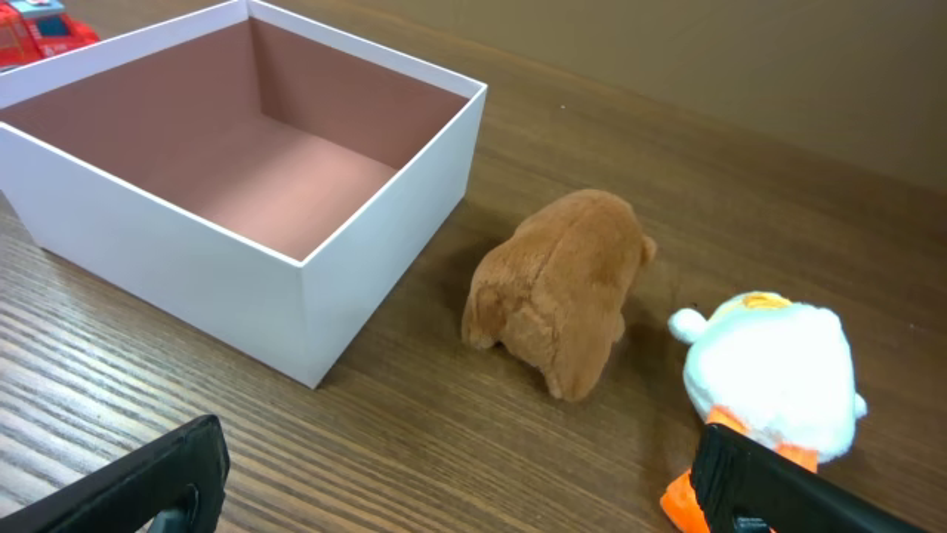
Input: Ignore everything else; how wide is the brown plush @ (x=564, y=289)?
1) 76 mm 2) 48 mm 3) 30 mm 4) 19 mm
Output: 1)
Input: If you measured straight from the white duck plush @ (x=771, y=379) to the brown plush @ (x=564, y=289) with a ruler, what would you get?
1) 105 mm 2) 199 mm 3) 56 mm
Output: 1)
